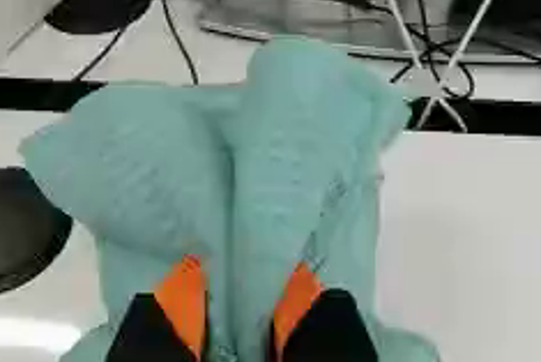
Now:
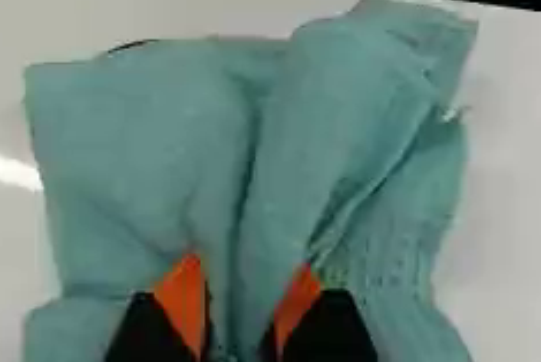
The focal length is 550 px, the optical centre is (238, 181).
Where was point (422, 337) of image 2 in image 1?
hidden
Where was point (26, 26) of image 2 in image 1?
out of view
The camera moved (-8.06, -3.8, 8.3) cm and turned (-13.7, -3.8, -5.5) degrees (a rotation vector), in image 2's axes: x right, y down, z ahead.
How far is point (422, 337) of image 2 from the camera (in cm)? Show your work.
Match in image 1: hidden, so can't triangulate
Estimated depth: about 17.6 cm
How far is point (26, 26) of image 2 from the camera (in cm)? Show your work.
Match in image 1: out of view, so can't triangulate
Estimated depth: about 26.5 cm
